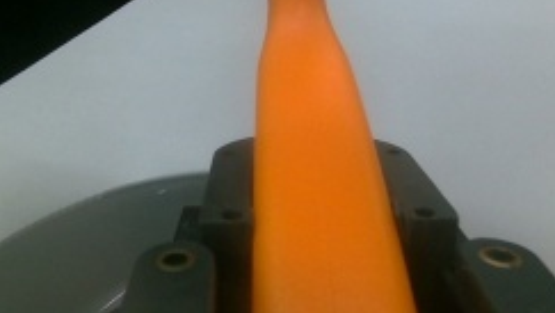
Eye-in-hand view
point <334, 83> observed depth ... 11.0 cm.
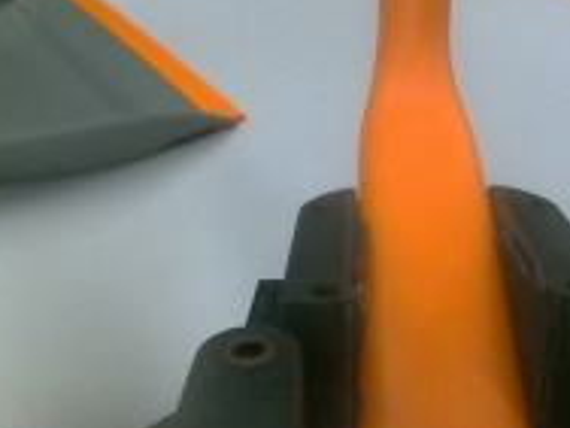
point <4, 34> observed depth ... 34.4 cm.
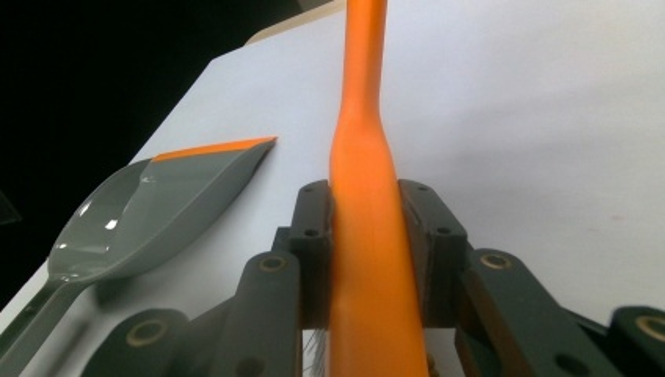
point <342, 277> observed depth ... 7.8 cm.
